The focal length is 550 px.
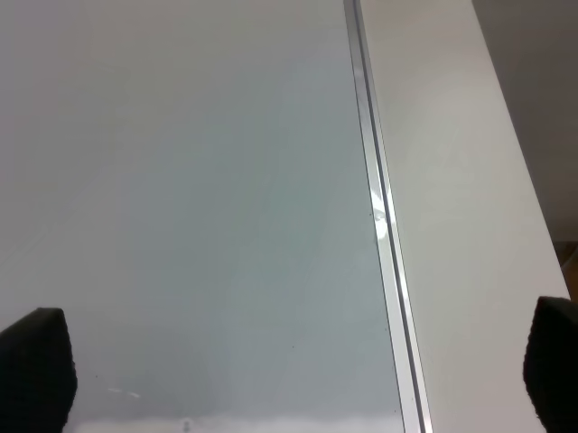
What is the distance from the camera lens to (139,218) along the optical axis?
0.42 m

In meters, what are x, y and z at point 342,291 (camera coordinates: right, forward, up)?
(0.037, 0.396, -0.054)

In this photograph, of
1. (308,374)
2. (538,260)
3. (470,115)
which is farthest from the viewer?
(470,115)

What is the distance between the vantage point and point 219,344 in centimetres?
36.3

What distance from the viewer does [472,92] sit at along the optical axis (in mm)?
543

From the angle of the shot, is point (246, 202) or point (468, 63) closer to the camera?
point (246, 202)

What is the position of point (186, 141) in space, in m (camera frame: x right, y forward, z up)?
(-0.089, 0.469, 0.065)

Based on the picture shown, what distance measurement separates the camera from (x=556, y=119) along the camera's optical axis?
2.774 feet

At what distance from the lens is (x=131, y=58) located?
527 mm

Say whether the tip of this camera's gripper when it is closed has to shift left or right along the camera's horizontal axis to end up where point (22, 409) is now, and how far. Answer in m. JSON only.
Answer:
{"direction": "left", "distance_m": 0.050}

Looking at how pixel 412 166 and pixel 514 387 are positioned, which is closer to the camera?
pixel 514 387

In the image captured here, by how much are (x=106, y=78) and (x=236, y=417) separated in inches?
12.99

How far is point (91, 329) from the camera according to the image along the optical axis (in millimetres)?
360

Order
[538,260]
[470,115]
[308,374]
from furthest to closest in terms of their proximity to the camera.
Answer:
1. [470,115]
2. [538,260]
3. [308,374]

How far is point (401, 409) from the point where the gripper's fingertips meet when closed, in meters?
0.25

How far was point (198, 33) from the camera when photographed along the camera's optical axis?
559 millimetres

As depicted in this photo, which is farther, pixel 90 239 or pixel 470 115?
pixel 470 115

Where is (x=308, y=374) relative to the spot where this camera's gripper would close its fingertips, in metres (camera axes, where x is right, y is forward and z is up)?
(0.009, 0.236, -0.072)

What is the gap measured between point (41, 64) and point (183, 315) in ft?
0.96

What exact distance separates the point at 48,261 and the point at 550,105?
0.73 meters

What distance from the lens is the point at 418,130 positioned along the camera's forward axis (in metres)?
0.50

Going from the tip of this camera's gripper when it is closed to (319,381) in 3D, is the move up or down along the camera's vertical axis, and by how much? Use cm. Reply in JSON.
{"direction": "down", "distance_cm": 7.5}

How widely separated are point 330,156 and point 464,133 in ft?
0.43

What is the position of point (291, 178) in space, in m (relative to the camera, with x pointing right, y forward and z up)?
(0.000, 0.456, 0.033)

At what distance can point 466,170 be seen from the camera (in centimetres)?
47.9

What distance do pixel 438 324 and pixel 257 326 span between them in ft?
0.41

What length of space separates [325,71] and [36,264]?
31.6 cm
